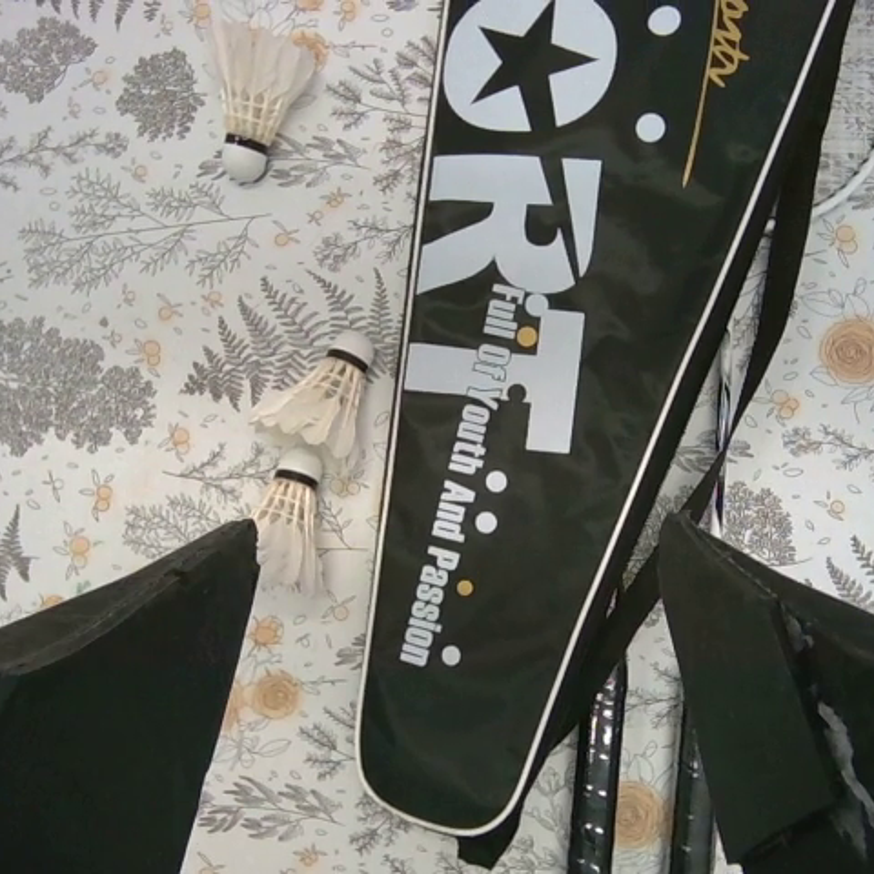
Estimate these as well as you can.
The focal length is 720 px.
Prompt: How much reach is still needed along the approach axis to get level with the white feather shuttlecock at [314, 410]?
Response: 185 mm

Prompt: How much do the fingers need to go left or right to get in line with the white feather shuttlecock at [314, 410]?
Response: left by 81 mm

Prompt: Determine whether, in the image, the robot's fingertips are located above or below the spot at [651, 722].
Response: above

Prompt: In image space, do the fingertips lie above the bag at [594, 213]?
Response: no

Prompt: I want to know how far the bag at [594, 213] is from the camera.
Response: 414 mm

